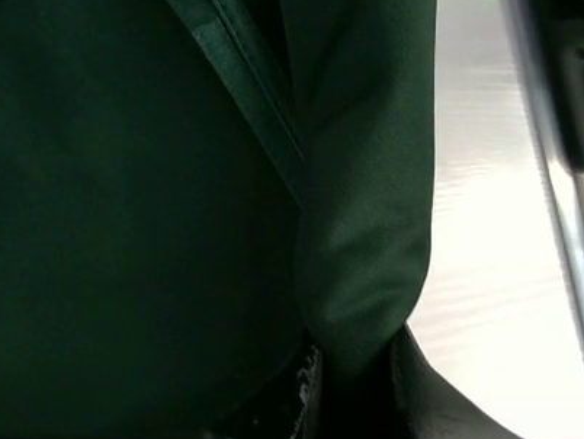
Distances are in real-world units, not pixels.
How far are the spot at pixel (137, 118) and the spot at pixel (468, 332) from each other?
They're about 0.134 m apart.
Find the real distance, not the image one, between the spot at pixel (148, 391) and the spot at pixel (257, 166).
I get 0.072 m.
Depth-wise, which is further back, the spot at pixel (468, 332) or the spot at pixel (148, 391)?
Farther: the spot at pixel (468, 332)
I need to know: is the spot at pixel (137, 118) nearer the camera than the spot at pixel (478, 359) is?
Yes
